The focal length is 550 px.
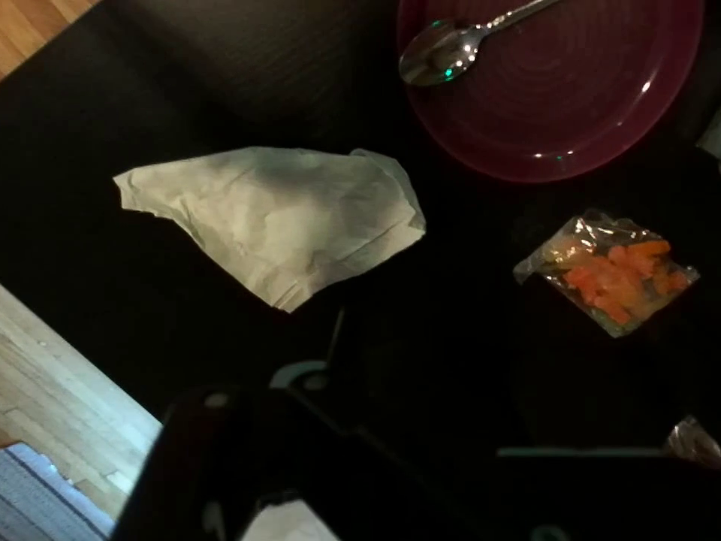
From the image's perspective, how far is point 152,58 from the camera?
0.387 meters

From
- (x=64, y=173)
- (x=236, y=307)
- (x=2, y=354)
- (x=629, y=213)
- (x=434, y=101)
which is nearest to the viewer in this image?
(x=434, y=101)

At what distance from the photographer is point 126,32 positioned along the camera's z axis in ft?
1.250

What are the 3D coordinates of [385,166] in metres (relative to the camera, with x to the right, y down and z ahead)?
(0.018, -0.074, 0.393)

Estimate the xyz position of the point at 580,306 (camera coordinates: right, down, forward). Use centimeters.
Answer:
(18.0, 3.0, 43.6)

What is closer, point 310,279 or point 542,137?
point 542,137

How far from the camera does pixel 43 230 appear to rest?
46.7 centimetres

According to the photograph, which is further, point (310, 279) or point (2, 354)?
point (2, 354)

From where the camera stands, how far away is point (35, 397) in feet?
5.531

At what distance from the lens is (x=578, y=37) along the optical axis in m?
0.345

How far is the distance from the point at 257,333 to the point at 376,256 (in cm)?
14.5

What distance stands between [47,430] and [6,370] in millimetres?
240

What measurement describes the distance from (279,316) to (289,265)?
0.197ft

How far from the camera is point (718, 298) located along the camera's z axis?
1.423 ft

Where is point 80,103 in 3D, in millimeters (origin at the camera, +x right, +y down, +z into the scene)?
(-196, -118, 409)

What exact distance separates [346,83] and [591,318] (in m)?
0.275

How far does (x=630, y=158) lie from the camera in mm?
383

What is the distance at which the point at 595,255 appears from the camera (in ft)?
1.336

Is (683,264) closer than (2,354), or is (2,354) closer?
(683,264)

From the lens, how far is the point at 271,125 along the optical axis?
401mm

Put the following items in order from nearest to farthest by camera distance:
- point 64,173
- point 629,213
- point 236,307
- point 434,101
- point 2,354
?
point 434,101
point 629,213
point 64,173
point 236,307
point 2,354

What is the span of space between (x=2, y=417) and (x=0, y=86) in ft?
5.439

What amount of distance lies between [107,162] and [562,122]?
1.093 ft
